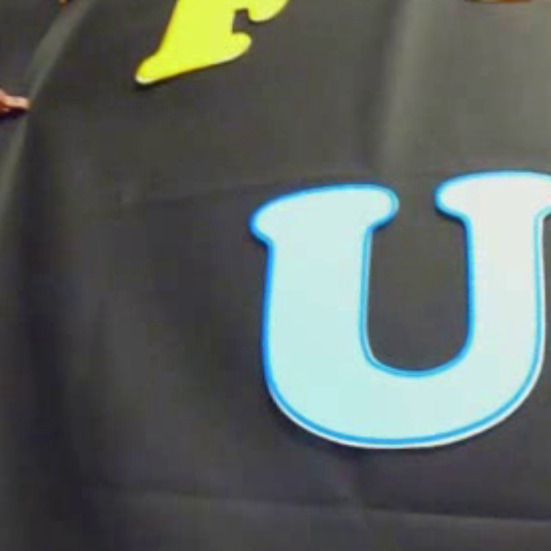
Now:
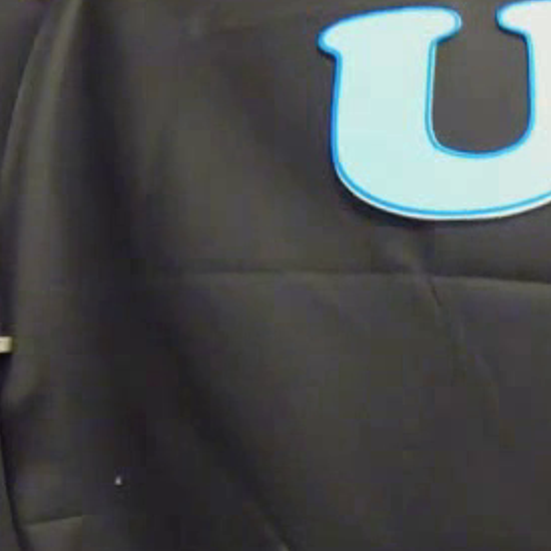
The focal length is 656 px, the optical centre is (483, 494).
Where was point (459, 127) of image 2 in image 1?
[396, 338]
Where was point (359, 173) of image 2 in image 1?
[294, 393]
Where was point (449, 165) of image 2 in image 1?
[386, 385]
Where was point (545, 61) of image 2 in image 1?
[486, 253]
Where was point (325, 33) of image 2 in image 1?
[258, 214]
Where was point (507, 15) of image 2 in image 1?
[447, 194]
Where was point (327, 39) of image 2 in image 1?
[260, 222]
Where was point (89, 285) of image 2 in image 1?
[27, 481]
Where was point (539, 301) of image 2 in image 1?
[482, 531]
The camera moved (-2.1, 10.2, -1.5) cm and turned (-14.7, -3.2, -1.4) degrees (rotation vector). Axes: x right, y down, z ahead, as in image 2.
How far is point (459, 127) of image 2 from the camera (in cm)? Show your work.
Match in image 1: (396, 338)
Lens distortion: too large to triangulate
Depth ≈ 57.7 cm
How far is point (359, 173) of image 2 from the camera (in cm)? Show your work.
Match in image 1: (294, 393)
Lens distortion: too large to triangulate
Depth ≈ 60.8 cm
